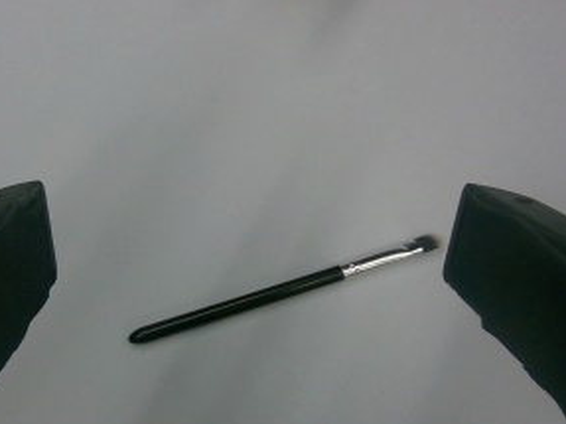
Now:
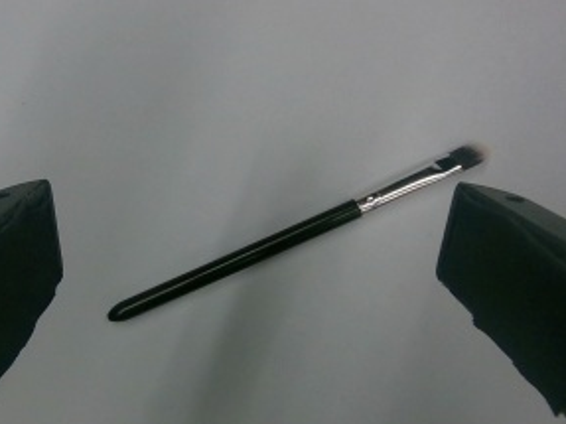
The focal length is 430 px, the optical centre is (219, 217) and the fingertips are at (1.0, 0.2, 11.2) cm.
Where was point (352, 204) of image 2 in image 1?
[337, 268]
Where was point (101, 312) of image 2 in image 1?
[122, 334]
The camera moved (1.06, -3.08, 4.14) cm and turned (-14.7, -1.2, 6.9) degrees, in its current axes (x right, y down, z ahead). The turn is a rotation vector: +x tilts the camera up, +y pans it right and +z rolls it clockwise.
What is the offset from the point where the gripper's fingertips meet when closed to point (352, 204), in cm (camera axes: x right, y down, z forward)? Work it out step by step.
Match in image 1: (337, 268)
Lens distortion: small
Corrected for the turn = (337, 268) rotated by (14.7, 1.2, -6.9) degrees = (346, 142)
Disparity in y = 142 - 204 = -62 px
Pixels from centre = 142 - 217 = -75 px
Depth = (focal length × move down - pixels from centre × move ahead) / disparity = (430 × (-3.08) - (-75) × 4.14) / (-62) = (-1324.4 - (-310.5)) / (-62) = -1013.9 / (-62) = 16.4 cm
Right of the camera = (x - centre x) × depth / focal length = (352 - 219) × 16.4 / 430 = 5.1 cm
Down from the camera = (y - centre y) × depth / focal length = (204 - 217) × 16.4 / 430 = -0.5 cm
From the fingertips = (right, down, depth) - fingertips = (5.1, -0.5, 16.4) - (1.0, 0.2, 11.2) = (4.1, -0.7, 5.2) cm
Would closing now pinch that exact spot? no
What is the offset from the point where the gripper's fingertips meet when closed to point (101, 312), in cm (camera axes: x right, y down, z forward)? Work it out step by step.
Match in image 1: (122, 334)
Lens distortion: small
Corrected for the turn = (122, 334) rotated by (14.7, 1.2, -6.9) degrees = (143, 231)
Disparity in y = 231 - 312 = -81 px
Pixels from centre = 231 - 217 = 14 px
Depth = (focal length × move down - pixels from centre × move ahead) / disparity = (430 × (-3.08) - 14 × 4.14) / (-81) = (-1324.4 - 57.96) / (-81) = -1382.36 / (-81) = 17.1 cm
Right of the camera = (x - centre x) × depth / focal length = (101 - 219) × 17.1 / 430 = -4.7 cm
Down from the camera = (y - centre y) × depth / focal length = (312 - 217) × 17.1 / 430 = 3.8 cm
From the fingertips = (right, down, depth) - fingertips = (-4.7, 3.8, 17.1) - (1.0, 0.2, 11.2) = (-5.7, 3.6, 5.9) cm
Would closing now pinch that exact spot? no
